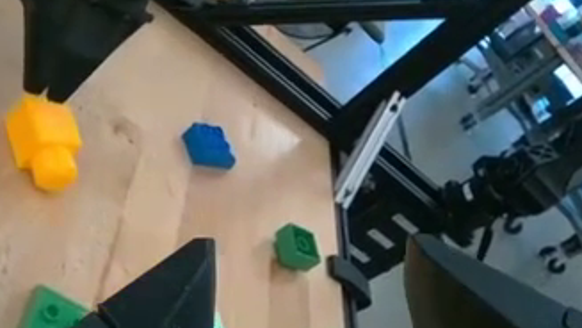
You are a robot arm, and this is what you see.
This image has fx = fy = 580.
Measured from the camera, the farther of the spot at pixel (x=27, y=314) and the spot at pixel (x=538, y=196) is the spot at pixel (x=538, y=196).
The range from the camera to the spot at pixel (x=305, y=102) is seventy centimetres.
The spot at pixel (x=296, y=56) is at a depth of eighty centimetres.
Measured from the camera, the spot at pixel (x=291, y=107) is seventy centimetres away.
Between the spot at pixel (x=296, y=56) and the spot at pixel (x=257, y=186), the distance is thirty-one centimetres.
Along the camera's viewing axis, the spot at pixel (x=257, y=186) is fifty-five centimetres out.
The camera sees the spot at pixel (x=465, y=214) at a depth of eighty-three centimetres.
